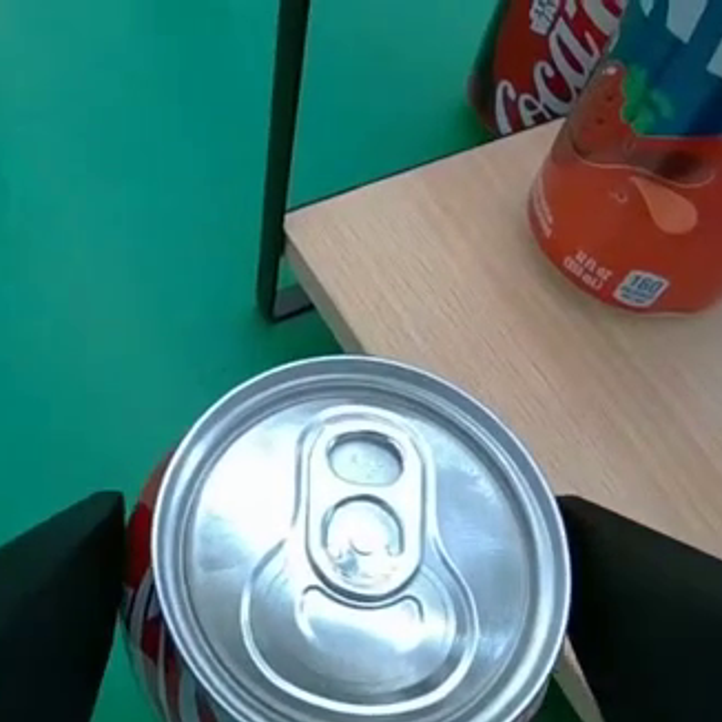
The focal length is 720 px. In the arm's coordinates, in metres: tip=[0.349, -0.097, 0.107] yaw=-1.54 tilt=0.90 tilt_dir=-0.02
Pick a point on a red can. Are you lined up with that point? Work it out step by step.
Red can: pixel (348, 554)
Going straight down, the gripper lands at: (343, 522)
Gap right in the image ≈ -0.003 m
Gap up in the image ≈ -0.013 m
Image right, in the arm's axes = (cos(yaw), sin(yaw)) = (cos(-1.54), sin(-1.54)) = (0.031, -1.000)
Image up, in the arm's axes = (-sin(yaw), cos(yaw)) = (1.000, 0.031)
Move = gap right * image right + gap up * image up = -0.003 * (0.031, -1.000) + (-0.013) * (1.000, 0.031) = (-0.013, 0.003) m
Target = tip + move = (0.349, -0.097) + (-0.013, 0.003) = (0.336, -0.094) m
Length of the move = sqrt((-0.013)^2 + 0.003^2) = 0.013 m
Lined up (within 0.02 m)? 0.013 < 0.02, so yes
